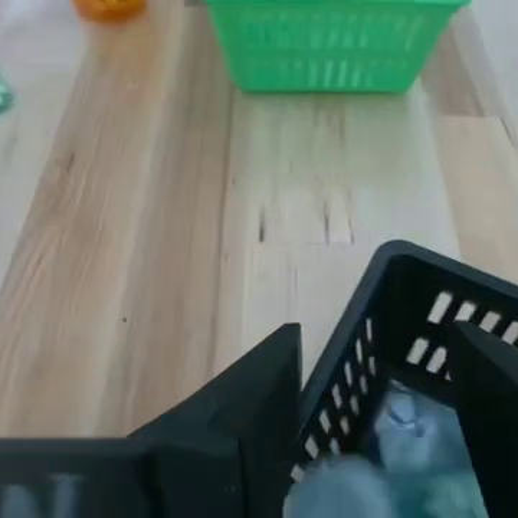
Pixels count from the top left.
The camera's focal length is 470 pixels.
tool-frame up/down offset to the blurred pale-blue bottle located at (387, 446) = Down: 0.052 metres.
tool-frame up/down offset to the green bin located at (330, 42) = Up: 0.075 metres.
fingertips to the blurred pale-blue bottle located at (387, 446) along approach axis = 0.023 metres.
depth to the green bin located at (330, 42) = 0.204 metres.
